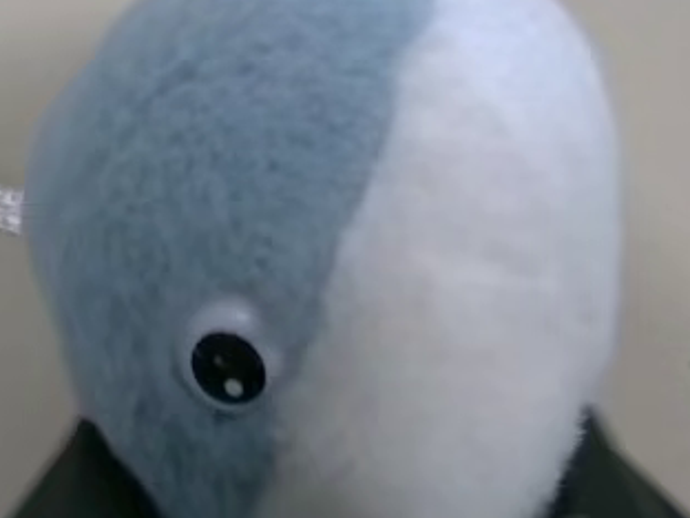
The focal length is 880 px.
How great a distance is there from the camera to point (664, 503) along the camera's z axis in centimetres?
7.1

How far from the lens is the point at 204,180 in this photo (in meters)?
0.069

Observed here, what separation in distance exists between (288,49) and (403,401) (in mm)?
29

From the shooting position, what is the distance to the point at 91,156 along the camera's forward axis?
0.073m

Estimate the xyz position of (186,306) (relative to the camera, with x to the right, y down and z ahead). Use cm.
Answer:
(-1.3, 0.4, 6.8)

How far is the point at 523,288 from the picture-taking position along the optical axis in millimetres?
70

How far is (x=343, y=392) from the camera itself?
6.6cm

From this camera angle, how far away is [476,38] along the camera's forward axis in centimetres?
7.3

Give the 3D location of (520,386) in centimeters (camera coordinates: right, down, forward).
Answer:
(1.3, 1.0, 6.9)

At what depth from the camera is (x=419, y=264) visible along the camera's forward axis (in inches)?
2.66

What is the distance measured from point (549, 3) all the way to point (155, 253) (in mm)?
43

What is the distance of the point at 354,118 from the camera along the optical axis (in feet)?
0.227

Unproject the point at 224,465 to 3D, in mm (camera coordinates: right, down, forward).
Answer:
(-10, 17, 69)

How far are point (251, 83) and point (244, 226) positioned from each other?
0.012 meters

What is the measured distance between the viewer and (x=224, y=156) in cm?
6.9

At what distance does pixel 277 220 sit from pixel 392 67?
0.050 ft

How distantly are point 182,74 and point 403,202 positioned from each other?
2.1cm
